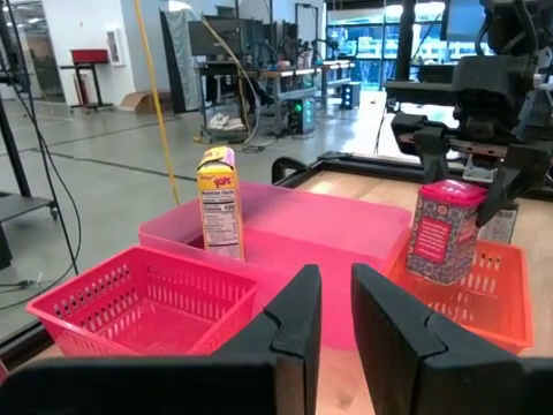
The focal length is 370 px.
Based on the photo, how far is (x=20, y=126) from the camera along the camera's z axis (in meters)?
4.219

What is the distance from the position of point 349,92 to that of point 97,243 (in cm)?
416.9

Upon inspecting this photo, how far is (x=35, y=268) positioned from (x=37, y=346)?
6.834ft

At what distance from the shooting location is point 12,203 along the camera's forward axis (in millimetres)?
2566

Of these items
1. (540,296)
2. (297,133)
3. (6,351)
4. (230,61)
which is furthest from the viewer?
(297,133)

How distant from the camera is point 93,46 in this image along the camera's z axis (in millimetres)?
5668

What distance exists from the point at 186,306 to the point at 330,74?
5469 mm

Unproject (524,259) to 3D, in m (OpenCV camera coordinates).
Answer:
(0.224, 0.047, 0.322)

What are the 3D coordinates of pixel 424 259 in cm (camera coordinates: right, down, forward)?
(13.4, 4.7, 32.9)

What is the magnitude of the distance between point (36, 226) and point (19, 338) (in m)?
2.649

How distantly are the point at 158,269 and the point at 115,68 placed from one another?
6365 mm

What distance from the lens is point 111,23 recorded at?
551.4 centimetres

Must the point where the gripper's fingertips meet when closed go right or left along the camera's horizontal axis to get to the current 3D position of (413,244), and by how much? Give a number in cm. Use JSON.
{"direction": "right", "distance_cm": 11.0}

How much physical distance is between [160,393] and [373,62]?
5.604m

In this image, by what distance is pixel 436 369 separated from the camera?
0.173 ft

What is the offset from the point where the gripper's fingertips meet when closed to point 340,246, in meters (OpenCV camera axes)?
(0.069, 0.031, 0.382)

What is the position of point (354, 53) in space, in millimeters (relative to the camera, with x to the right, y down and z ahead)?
(1065, -2094, 5034)

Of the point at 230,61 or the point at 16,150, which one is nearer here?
the point at 16,150

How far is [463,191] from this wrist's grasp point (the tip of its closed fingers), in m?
0.253

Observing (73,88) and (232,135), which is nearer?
(232,135)

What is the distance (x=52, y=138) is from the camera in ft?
16.247

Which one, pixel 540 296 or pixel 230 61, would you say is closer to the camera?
pixel 540 296

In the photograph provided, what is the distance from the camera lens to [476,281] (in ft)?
1.239

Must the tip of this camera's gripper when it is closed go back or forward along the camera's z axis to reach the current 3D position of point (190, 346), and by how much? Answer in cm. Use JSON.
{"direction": "forward", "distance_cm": 21.9}

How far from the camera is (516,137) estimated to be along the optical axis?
1.055 ft

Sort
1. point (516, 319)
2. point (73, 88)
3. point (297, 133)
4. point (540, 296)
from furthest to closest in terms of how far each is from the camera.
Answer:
1. point (73, 88)
2. point (297, 133)
3. point (540, 296)
4. point (516, 319)

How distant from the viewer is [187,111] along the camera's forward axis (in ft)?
20.013
